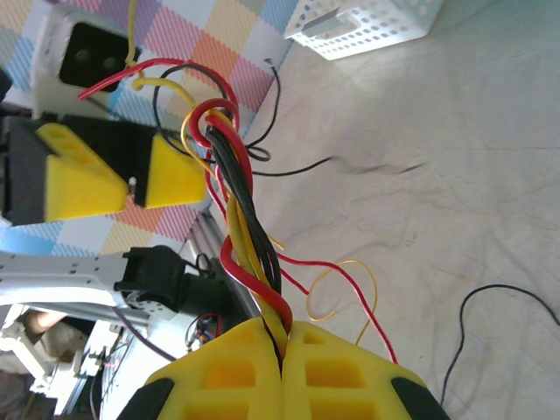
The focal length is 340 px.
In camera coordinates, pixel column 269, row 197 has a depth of 0.531 meters.
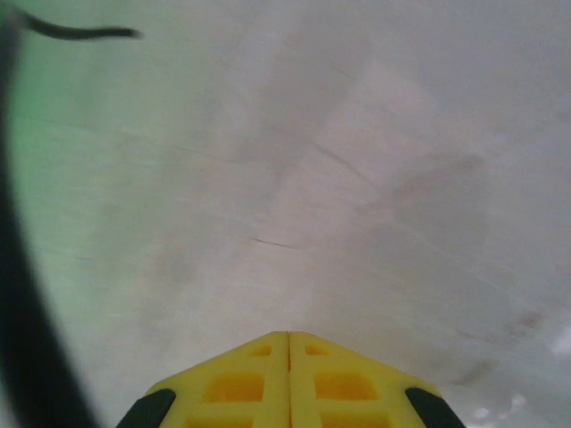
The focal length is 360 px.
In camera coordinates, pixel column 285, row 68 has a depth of 0.115 meters.
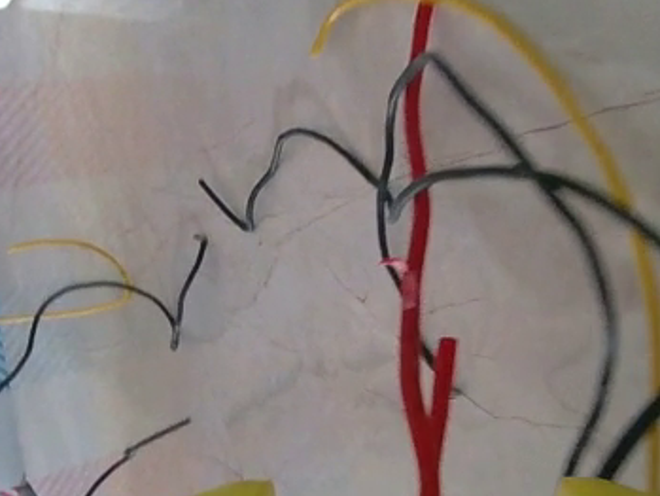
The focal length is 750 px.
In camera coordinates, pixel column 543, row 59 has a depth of 0.119 meters.
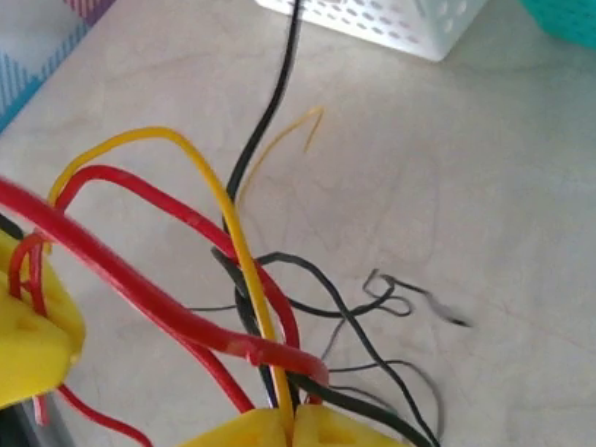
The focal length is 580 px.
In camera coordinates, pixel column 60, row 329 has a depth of 0.149 meters.
